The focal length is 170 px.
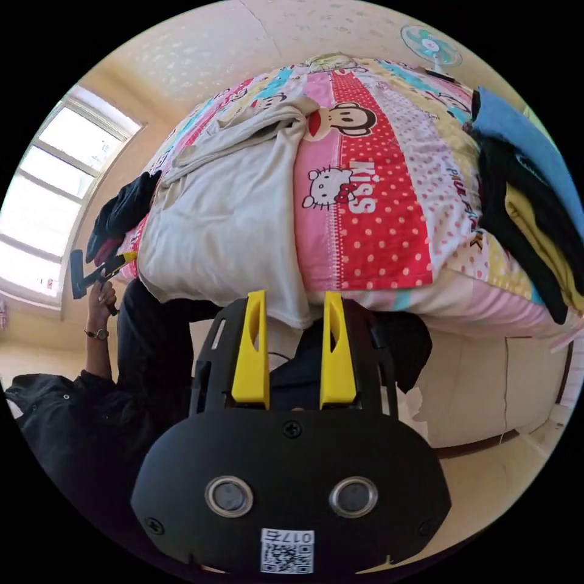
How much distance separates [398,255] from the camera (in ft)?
0.502

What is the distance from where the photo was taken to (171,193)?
0.333 m

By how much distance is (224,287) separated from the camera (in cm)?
24.8

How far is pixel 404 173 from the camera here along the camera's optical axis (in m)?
0.161

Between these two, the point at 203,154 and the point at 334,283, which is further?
the point at 203,154

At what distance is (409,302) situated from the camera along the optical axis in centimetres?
16.1

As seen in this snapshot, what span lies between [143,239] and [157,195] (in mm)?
144

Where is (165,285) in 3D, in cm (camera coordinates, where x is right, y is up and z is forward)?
(-28.3, 2.7, 32.0)

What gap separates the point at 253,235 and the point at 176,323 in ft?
1.304

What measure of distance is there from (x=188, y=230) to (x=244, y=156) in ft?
0.601

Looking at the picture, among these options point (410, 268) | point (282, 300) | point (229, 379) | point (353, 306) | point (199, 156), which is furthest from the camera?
point (199, 156)

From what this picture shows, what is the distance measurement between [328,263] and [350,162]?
0.156 meters

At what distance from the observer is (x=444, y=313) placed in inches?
6.02

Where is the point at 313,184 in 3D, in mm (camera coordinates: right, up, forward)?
(28, 147, 193)

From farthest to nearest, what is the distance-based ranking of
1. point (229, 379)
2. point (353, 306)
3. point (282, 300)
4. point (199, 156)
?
point (199, 156), point (282, 300), point (353, 306), point (229, 379)

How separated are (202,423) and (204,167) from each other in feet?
1.551

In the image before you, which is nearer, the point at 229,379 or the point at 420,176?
the point at 229,379

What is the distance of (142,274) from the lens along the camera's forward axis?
0.332 meters

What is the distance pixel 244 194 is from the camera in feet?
0.745

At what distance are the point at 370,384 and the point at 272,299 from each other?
0.575 feet

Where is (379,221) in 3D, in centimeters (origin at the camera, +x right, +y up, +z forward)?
(9.4, 8.2, 15.9)

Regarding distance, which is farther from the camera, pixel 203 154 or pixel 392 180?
pixel 203 154

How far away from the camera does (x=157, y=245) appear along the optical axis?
296 millimetres
